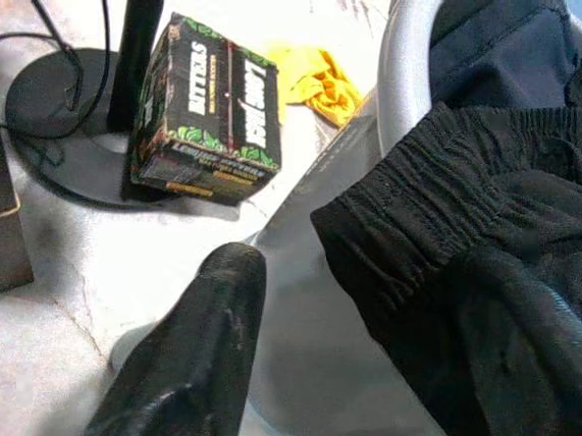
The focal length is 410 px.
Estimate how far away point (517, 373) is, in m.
0.070
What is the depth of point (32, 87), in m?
0.645
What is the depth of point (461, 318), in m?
0.091
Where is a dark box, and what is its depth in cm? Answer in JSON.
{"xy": [207, 140], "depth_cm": 61.9}
